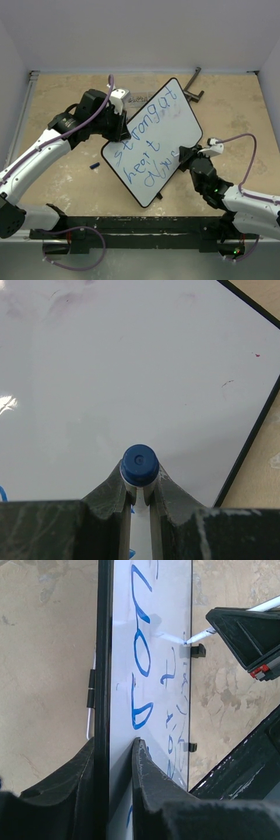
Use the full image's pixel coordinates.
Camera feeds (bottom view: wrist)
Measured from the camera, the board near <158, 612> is 18.8 centimeters away.
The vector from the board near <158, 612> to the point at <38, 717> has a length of 22.3 centimeters.
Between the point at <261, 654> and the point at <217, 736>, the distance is 19.6 centimeters.
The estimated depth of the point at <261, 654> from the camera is 27.9 centimeters.
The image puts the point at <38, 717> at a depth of 32.8 centimeters.
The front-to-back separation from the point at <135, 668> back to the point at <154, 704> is 3.9 centimeters.
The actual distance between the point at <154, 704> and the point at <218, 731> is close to 29.2 centimeters.
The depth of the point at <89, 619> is 35.0 centimeters.
